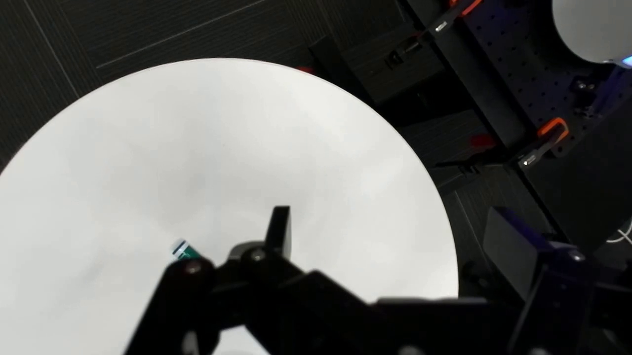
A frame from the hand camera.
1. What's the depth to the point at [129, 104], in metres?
0.42
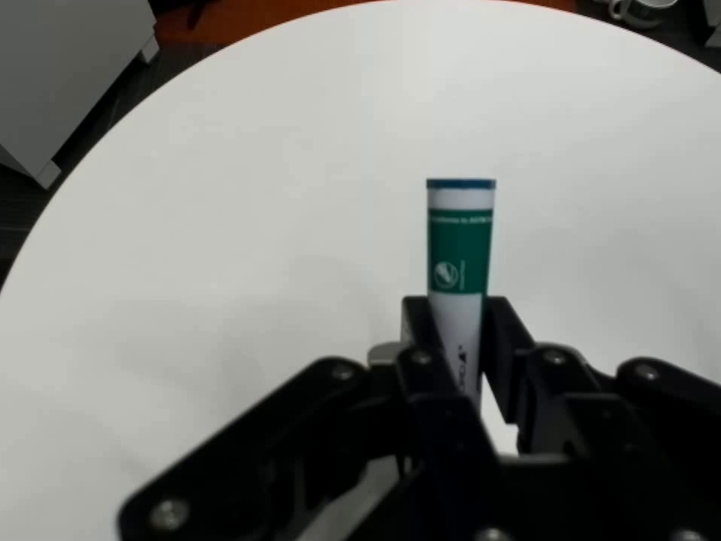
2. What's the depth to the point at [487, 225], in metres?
0.16
